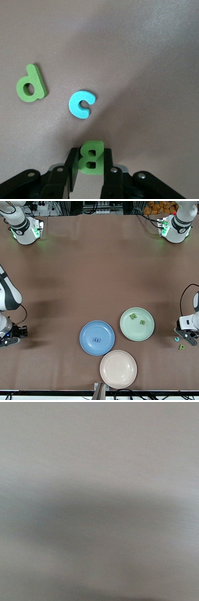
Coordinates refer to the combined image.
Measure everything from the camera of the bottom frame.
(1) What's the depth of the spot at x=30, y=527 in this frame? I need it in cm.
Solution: ~18.3 centimeters
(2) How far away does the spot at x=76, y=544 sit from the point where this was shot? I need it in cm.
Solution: ~17.6 centimeters
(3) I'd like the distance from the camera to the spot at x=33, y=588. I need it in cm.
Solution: ~18.0 centimeters
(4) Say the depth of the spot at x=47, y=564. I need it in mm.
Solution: ~179 millimeters
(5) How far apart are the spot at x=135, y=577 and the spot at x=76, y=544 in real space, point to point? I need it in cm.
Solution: ~4.3 centimeters
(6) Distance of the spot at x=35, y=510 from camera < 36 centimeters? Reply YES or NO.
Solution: YES
